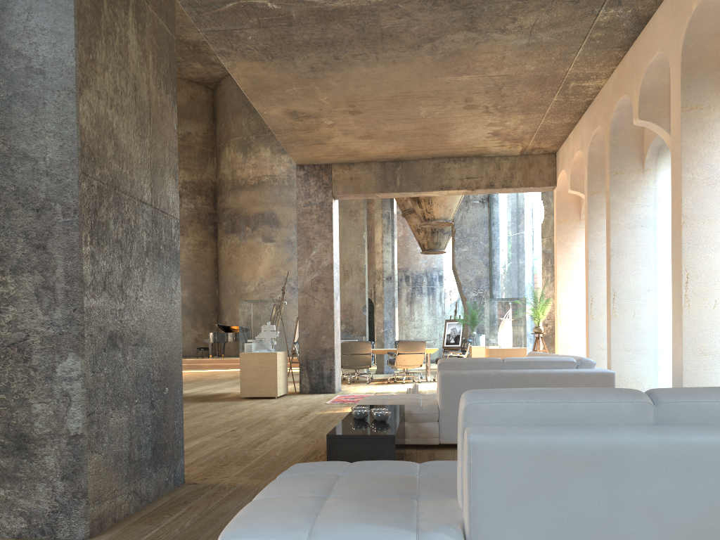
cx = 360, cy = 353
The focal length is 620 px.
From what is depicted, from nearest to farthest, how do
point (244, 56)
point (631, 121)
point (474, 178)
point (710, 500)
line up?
point (710, 500), point (244, 56), point (631, 121), point (474, 178)

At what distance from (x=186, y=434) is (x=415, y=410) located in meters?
2.38

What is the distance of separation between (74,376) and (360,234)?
15.0 meters

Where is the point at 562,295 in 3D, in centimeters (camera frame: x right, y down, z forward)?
(329, -94, 1003)

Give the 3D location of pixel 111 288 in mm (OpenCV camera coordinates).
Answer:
(-1201, -314, 2986)

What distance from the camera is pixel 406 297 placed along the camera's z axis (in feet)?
77.4

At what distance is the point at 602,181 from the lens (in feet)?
26.5

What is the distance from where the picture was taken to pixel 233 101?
24490 millimetres

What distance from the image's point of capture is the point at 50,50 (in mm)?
2725

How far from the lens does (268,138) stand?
24.1 metres

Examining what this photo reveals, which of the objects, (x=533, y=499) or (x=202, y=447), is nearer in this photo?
(x=533, y=499)

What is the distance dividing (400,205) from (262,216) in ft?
22.9

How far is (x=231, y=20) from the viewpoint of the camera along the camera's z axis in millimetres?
5698

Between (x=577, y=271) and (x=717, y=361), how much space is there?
5.07 metres

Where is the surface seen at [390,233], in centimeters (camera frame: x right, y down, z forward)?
(82, -319, 1647)

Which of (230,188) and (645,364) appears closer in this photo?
(645,364)

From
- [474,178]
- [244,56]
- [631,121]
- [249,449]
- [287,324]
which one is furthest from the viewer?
[287,324]

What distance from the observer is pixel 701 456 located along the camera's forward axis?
1.56 m

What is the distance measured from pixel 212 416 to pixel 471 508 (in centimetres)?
610

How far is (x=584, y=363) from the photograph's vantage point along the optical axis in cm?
490

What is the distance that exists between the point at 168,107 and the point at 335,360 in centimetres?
700

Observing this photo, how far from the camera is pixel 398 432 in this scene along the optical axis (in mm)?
3637

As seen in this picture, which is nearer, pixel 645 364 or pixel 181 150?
pixel 645 364
